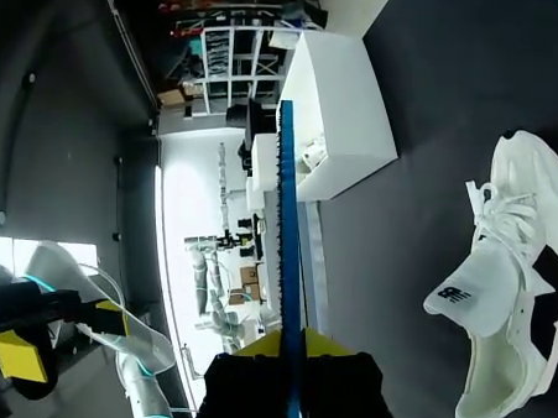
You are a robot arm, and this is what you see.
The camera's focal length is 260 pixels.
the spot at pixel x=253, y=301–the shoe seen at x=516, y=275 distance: 459.2 cm.
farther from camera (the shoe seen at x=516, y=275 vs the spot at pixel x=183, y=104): The spot at pixel x=183, y=104.
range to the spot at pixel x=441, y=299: 14.7 cm.
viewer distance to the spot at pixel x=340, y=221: 71.3 cm.
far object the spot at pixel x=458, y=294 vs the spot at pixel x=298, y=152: The spot at pixel x=298, y=152.
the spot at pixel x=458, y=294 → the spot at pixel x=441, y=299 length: 1.3 cm.
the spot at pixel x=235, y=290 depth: 441.3 cm.
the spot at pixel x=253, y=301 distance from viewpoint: 439.2 cm.
